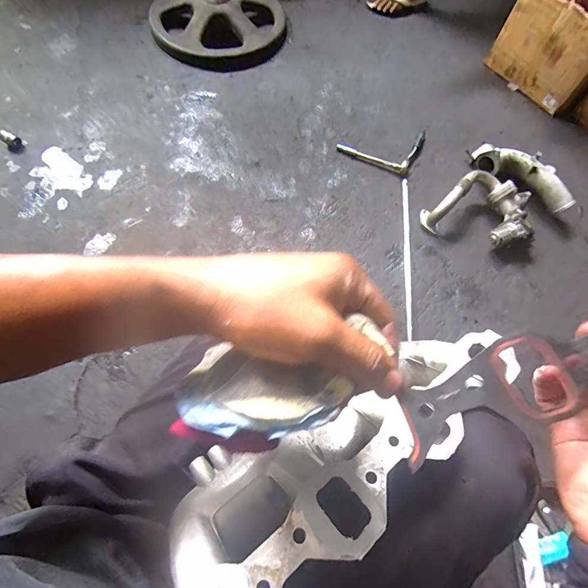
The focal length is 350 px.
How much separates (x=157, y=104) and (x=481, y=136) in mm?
1077

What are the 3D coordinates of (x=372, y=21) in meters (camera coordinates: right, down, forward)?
(0.306, -1.069, 1.388)

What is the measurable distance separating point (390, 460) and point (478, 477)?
9.2cm

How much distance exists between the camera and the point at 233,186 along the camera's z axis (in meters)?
1.009

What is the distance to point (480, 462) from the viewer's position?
1.037 ft

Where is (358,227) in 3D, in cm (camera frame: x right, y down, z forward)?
(18.1, -18.6, 99.4)

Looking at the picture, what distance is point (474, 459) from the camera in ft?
1.038

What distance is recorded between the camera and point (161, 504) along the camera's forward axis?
35.2 centimetres

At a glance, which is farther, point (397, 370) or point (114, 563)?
point (114, 563)

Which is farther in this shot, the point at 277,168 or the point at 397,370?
the point at 277,168

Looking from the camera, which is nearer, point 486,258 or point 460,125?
point 486,258

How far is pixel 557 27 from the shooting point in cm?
106.0

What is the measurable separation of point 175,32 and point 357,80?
2.152 feet

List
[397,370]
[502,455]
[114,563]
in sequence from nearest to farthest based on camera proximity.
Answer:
[397,370]
[114,563]
[502,455]

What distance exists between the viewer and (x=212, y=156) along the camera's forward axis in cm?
106.1

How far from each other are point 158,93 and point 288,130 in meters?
0.467

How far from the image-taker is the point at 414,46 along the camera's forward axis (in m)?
1.369

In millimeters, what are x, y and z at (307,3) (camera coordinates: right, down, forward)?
(52, -1132, 1382)

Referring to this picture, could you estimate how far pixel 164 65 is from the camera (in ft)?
3.993

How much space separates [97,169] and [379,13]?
49.41 inches

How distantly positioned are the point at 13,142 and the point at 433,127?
130.3 cm

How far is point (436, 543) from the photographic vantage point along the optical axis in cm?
30.5

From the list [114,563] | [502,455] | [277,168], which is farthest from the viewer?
[277,168]
